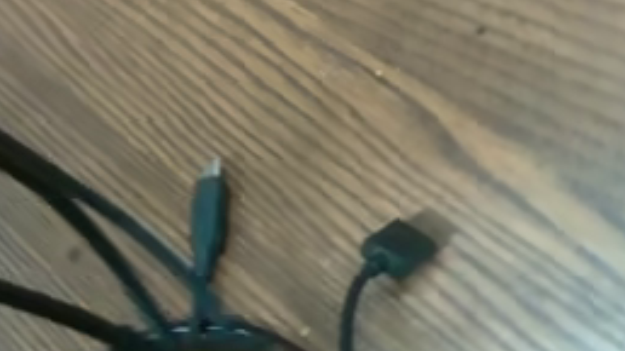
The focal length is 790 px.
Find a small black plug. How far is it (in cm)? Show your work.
Location: (396, 248)
Endpoints: (371, 267), (424, 232)
Apparent size = √((424 − 371)² + (267 − 232)²) = 64 px
Real size ≈ 1.9 cm
Depth = focal length × real size / apparent size = 790 × 1.9 / 64 = 23.5 cm
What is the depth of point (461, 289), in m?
0.232
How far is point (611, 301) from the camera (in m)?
0.220
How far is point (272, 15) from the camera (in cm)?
27.7
